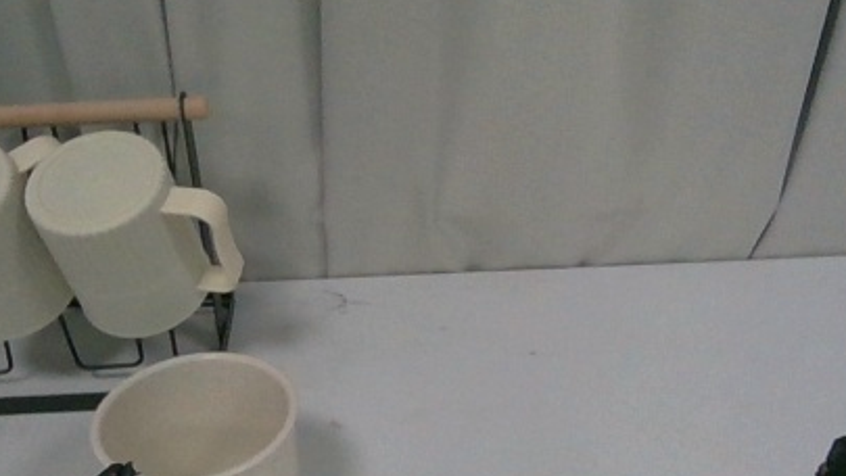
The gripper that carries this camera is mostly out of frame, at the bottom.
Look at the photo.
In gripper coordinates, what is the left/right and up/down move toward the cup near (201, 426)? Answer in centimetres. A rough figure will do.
left 10 centimetres; down 22 centimetres
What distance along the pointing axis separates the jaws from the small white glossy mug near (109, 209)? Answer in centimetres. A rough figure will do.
31 centimetres
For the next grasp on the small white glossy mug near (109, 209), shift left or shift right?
left
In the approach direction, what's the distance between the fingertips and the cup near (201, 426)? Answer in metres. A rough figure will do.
0.27 metres
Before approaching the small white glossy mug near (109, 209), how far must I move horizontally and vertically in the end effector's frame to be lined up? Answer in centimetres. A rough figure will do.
left 15 centimetres; down 11 centimetres
